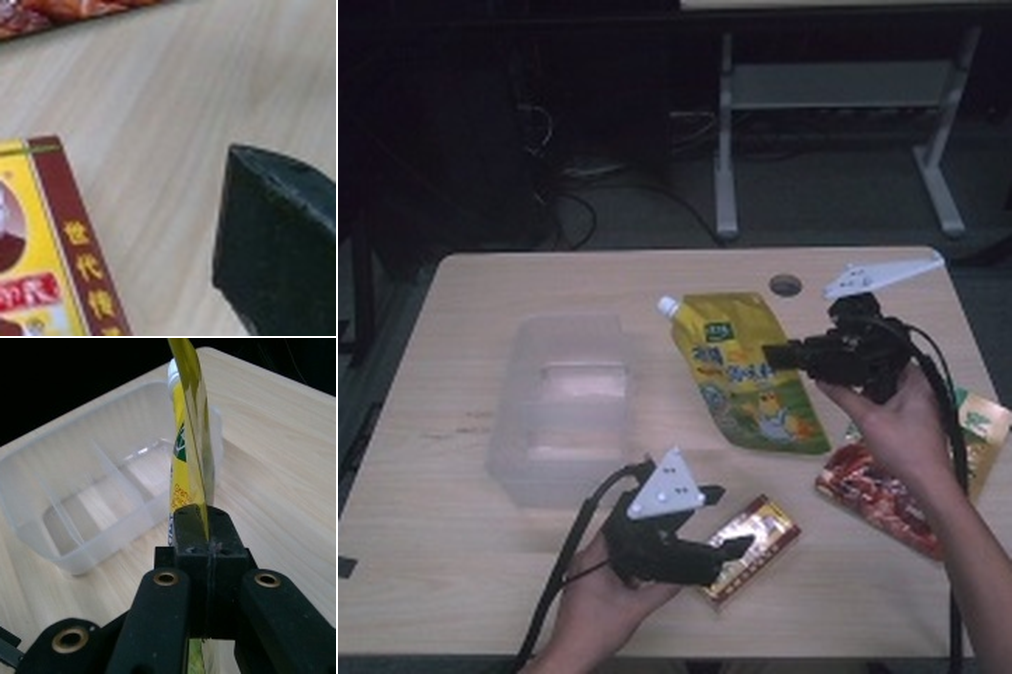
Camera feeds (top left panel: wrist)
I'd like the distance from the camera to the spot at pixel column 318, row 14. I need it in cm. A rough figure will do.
Roughly 32 centimetres.

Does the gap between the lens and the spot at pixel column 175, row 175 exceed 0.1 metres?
Yes.

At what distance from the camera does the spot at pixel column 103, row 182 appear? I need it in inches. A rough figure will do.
Roughly 9 inches.

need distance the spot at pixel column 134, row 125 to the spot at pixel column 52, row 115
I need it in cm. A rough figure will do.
Roughly 3 centimetres.

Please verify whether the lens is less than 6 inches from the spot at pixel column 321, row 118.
No.

